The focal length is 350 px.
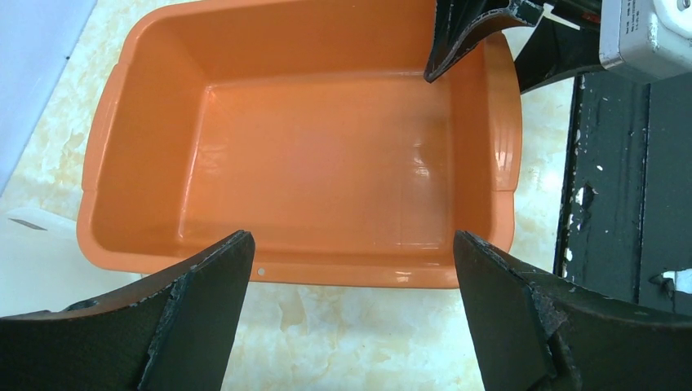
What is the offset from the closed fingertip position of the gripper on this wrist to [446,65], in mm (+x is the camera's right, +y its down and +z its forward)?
(74, -121, 126)

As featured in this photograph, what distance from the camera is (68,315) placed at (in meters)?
0.06

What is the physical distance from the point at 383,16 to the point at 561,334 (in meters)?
0.35

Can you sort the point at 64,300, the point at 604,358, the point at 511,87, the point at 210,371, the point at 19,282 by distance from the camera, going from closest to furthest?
the point at 604,358 → the point at 210,371 → the point at 511,87 → the point at 19,282 → the point at 64,300

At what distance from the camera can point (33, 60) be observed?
1.706 ft

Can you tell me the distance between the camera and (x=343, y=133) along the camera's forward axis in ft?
1.35

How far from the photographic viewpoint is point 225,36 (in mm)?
393

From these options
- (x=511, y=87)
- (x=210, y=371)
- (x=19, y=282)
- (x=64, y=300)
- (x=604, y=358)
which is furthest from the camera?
(x=64, y=300)

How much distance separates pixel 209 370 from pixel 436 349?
27.8cm

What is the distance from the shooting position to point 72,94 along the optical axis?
517mm

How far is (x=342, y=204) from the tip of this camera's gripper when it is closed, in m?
0.24

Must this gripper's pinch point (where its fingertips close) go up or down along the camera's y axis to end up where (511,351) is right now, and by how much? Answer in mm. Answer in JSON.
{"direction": "down", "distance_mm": 24}

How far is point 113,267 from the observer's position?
30.2 cm

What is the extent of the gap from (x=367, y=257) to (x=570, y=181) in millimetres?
219

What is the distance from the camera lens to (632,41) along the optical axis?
6.38 inches

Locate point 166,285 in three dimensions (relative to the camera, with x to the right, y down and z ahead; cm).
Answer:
(-4.6, 2.2, 8.7)

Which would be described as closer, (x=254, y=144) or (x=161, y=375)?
(x=161, y=375)

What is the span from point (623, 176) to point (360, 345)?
30.8cm

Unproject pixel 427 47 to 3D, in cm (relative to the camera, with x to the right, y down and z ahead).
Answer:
(8.3, -16.3, 38.5)

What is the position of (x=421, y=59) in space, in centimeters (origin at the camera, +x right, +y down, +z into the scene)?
(7.9, -15.6, 40.0)

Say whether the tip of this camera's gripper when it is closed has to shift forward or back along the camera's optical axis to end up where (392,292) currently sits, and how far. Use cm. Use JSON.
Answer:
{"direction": "forward", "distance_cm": 20.7}

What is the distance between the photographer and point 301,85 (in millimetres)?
439

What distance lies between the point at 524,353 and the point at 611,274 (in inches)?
12.02

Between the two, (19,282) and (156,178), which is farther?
(156,178)

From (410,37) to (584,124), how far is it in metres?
0.20

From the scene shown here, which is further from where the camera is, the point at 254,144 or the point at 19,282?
the point at 254,144

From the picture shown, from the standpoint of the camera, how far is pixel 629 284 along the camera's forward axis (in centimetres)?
31.5
